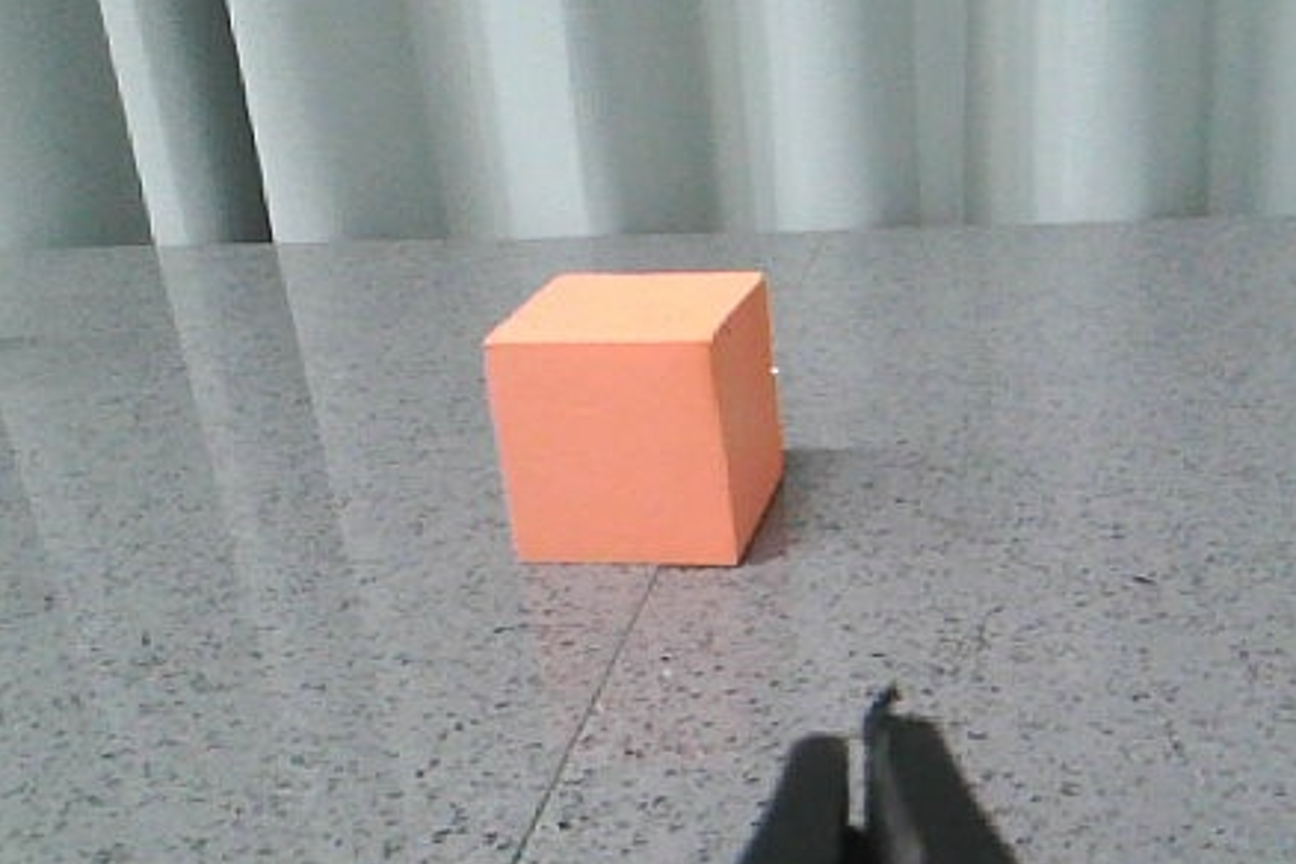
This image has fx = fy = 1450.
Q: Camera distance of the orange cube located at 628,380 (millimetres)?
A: The camera is 364 millimetres from the orange cube located at 628,380.
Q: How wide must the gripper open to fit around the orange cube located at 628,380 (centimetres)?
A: Something like 7.9 centimetres.
